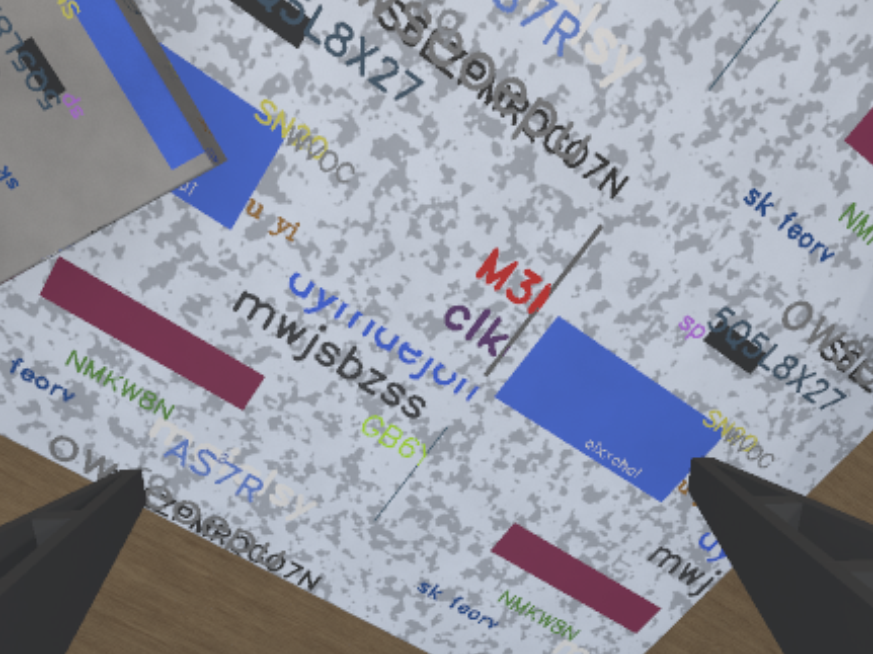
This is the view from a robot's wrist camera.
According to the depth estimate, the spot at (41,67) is 30.3 cm from the camera.
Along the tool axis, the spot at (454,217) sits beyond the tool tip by 27.4 cm.
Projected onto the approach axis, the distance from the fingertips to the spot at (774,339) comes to 28.0 cm.
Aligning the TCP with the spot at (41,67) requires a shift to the left.
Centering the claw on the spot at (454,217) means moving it 2.3 cm right and 0.5 cm up.
